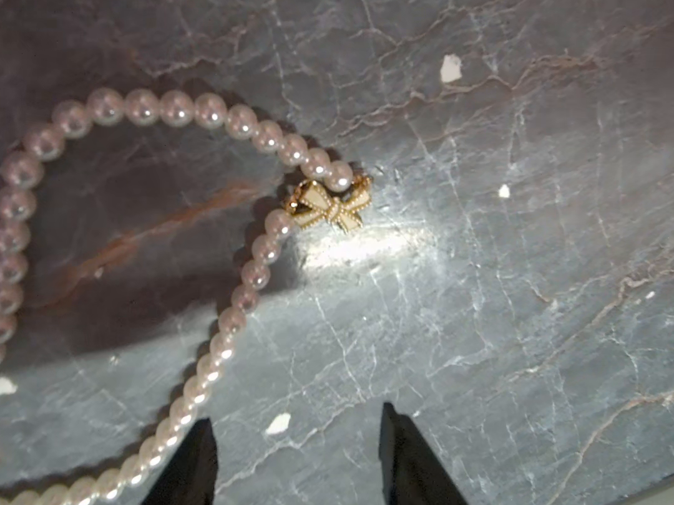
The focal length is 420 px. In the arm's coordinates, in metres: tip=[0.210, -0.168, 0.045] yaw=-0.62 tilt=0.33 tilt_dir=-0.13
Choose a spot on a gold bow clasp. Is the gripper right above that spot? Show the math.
Gold bow clasp: pixel (312, 206)
Where the gripper would land: (267, 342)
Gap right in the picture ≈ 0.012 m
Gap up in the picture ≈ 0.042 m
Picture right, in the arm's axes = (cos(yaw), sin(yaw)) = (cos(-0.62), sin(-0.62)) = (0.814, -0.581)
Picture up, in the arm's axes = (-sin(yaw), cos(yaw)) = (0.581, 0.814)
Move = gap right × picture right + gap up × picture up = 0.012 × (0.814, -0.581) + 0.042 × (0.581, 0.814) = (0.034, 0.027) m
Goal = tip + move = (0.210, -0.168) + (0.034, 0.027) = (0.244, -0.141) m
Distance to move = √(0.034² + 0.027²) = 0.043 m
Lined up (within 0.02 m)? 0.043 ≥ 0.02, so no
